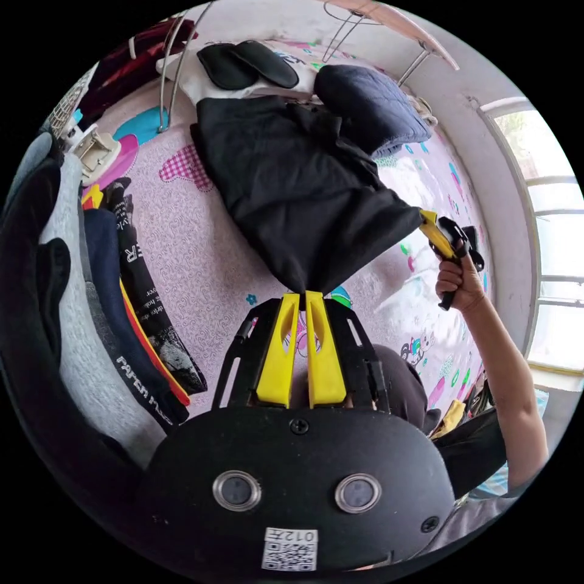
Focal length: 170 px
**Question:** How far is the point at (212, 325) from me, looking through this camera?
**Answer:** It's about 21.2 cm away.

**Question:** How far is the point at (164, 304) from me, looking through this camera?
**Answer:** It's about 18.9 cm away.

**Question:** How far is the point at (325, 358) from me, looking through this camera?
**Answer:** It's about 7.8 cm away.

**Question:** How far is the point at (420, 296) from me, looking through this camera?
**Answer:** It's about 37.3 cm away.

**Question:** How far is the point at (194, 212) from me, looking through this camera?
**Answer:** It's about 19.7 cm away.

